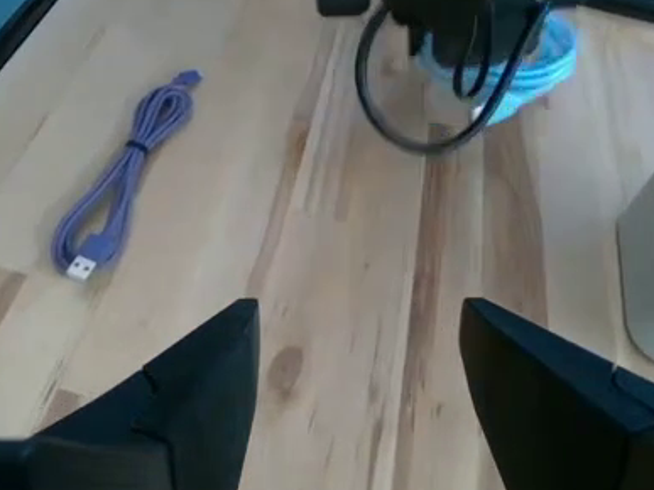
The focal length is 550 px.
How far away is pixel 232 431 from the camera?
0.276ft

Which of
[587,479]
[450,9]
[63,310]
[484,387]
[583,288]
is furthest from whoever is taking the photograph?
[583,288]

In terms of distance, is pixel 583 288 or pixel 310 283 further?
pixel 583 288

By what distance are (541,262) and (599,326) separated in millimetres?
53

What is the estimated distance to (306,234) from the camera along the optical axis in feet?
1.151

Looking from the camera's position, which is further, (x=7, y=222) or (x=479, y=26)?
(x=7, y=222)

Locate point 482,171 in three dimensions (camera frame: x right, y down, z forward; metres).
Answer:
(0.114, -0.054, 0.405)

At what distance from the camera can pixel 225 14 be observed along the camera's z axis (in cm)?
45.4

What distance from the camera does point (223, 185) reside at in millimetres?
361

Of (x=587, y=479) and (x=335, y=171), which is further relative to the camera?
(x=335, y=171)

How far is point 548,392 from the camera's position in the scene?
0.246 ft

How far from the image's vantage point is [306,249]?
34.6cm

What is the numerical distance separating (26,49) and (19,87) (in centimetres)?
4.0

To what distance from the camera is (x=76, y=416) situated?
6.3cm

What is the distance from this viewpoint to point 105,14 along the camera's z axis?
43.2cm

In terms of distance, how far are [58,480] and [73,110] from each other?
0.388 m

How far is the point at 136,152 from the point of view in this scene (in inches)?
13.72

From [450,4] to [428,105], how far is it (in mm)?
165

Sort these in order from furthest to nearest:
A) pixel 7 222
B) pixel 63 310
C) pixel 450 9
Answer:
pixel 7 222 → pixel 63 310 → pixel 450 9

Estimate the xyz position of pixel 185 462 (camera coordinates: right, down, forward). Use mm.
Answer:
(-16, 25, 63)

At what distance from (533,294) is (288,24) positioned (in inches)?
11.61

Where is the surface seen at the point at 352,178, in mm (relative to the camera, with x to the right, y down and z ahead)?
(17, -47, 382)

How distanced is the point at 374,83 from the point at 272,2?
0.410 ft
